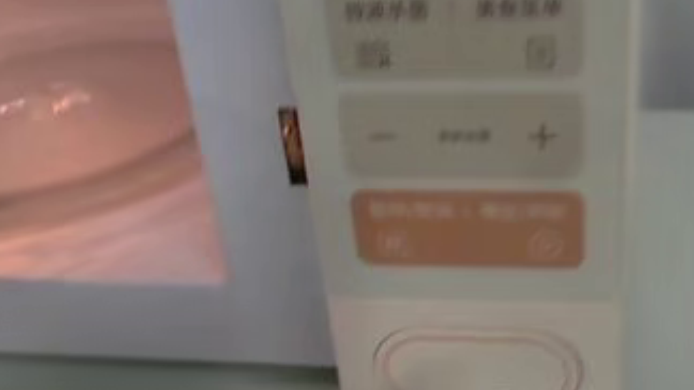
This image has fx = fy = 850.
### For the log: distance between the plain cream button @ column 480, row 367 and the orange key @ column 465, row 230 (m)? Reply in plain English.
The vector from the plain cream button @ column 480, row 367 to the orange key @ column 465, row 230 has a length of 0.046 metres.

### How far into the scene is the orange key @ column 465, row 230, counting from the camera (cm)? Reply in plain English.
The orange key @ column 465, row 230 has a depth from the camera of 21.5 centimetres.

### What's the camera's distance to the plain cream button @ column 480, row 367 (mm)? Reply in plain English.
Looking through the camera, the plain cream button @ column 480, row 367 is about 235 millimetres away.

